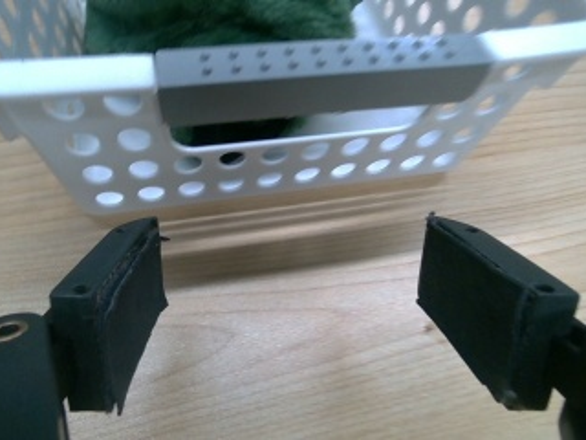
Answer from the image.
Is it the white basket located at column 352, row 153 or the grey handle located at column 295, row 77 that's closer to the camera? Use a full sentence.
Comparing the white basket located at column 352, row 153 with the grey handle located at column 295, row 77, the nearer to the camera is the grey handle.
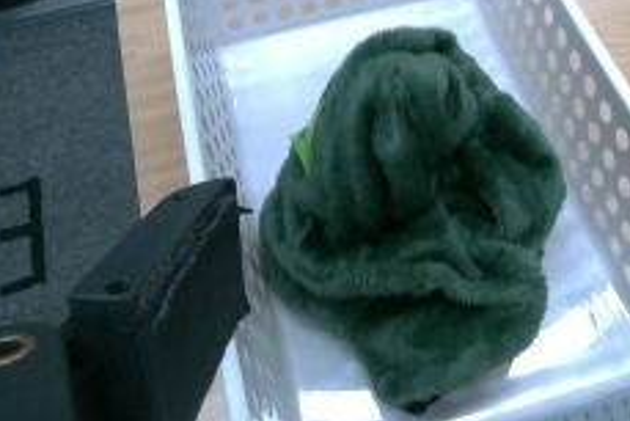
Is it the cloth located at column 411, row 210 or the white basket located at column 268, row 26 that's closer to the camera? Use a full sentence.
Comparing the cloth located at column 411, row 210 with the white basket located at column 268, row 26, the nearer to the camera is the cloth.
